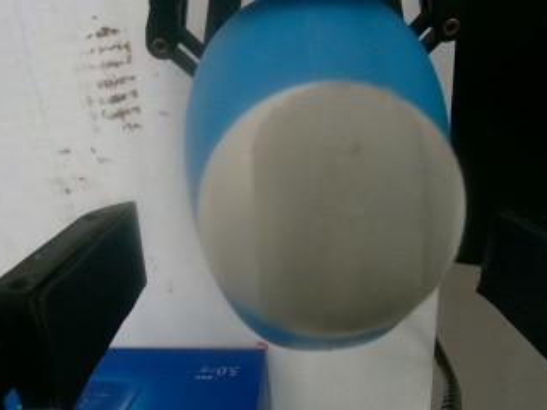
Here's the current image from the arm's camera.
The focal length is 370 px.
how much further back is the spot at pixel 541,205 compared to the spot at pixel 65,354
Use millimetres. 298 millimetres
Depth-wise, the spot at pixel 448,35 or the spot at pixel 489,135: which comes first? the spot at pixel 448,35
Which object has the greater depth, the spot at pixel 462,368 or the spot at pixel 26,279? the spot at pixel 462,368
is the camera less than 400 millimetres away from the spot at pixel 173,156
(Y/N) Y
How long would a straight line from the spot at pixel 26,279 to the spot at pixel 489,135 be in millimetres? 400 millimetres
